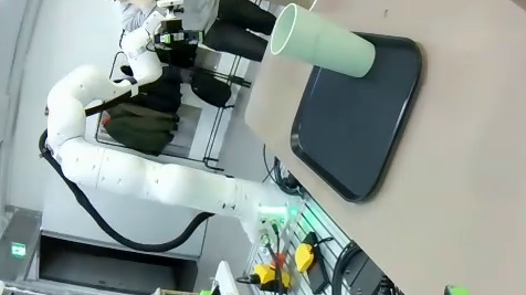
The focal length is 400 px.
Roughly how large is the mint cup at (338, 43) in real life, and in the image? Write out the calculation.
Real size ≈ 17.3 cm
Edges: (275, 26), (375, 54)
Size in pixels = sqrt((375 - 275)^2 + (54 - 26)^2) = 104 px
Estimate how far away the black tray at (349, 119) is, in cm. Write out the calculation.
Real size ≈ 26.4 cm
Edges: (325, 180), (383, 36)
Size in pixels = sqrt((383 - 325)^2 + (180 - 36)^2) = 155 px
Depth = focal length * real size / size in pixels = 400 * 26.4 / 155 = 68.1 cm
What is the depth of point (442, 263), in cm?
45.1
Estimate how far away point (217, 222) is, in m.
4.241
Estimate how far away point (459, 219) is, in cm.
44.3
